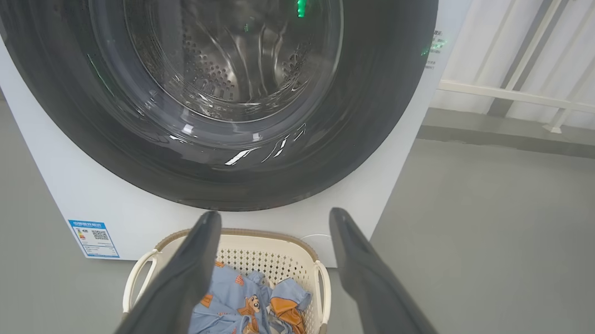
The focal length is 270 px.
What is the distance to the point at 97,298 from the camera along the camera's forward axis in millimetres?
481

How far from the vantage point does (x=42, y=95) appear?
1.003 ft

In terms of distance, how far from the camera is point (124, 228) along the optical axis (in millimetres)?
481

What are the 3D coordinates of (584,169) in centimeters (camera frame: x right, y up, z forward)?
(126.0, -0.9, 122.8)

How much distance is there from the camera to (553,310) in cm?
61.0

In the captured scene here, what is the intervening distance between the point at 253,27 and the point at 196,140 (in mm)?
177

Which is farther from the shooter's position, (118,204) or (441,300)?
(441,300)

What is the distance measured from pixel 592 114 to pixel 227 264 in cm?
182.5

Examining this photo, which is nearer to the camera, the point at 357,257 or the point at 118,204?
the point at 357,257

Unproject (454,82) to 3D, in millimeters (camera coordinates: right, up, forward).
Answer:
(707, 381, 1279)

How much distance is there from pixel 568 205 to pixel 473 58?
2.236 ft

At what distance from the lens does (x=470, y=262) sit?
0.691 meters

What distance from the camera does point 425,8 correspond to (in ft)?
0.912

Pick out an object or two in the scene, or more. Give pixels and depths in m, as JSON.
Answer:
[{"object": "door", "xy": [371, 114], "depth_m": 0.350}]

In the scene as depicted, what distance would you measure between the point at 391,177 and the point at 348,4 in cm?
27.0

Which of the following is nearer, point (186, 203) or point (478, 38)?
point (186, 203)

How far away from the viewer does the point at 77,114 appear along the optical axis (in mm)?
325

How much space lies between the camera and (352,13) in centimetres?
30.0
